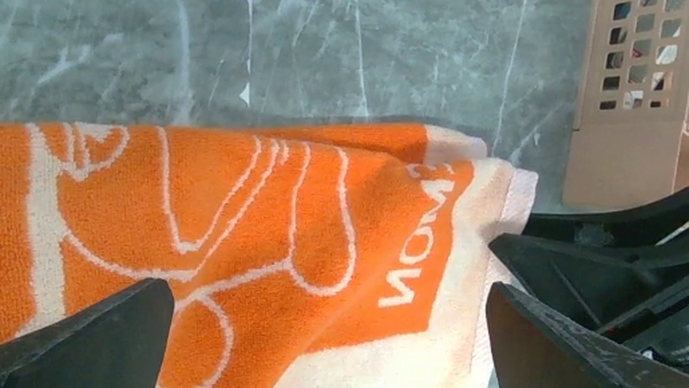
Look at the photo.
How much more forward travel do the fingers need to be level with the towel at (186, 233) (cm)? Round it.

Moving straight along its axis, the tool tip reaches the level of the towel at (186, 233) after 8 cm.

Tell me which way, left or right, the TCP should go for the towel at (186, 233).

For alignment with the towel at (186, 233), the direction of travel is left.

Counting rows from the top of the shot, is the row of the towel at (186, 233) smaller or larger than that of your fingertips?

The row number is smaller for the towel at (186, 233).

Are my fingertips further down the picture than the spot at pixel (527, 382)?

No.

